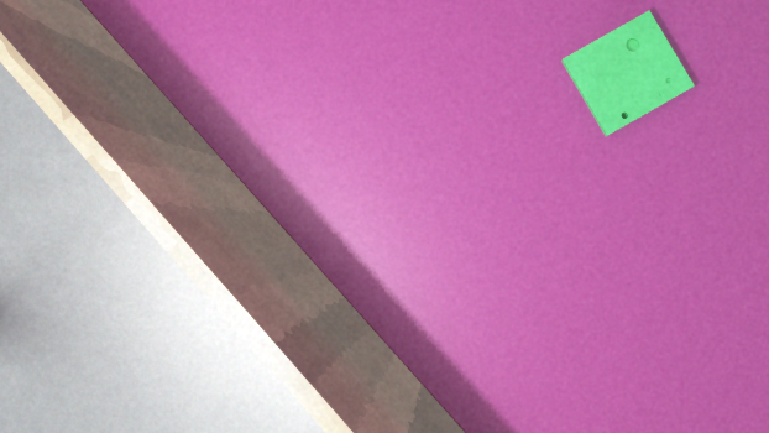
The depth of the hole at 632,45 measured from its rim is 0.007 meters.
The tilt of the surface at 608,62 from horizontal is 0°.
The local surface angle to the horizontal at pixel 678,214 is 0°.
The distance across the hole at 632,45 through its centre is 0.018 meters.
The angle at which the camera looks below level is 85°.
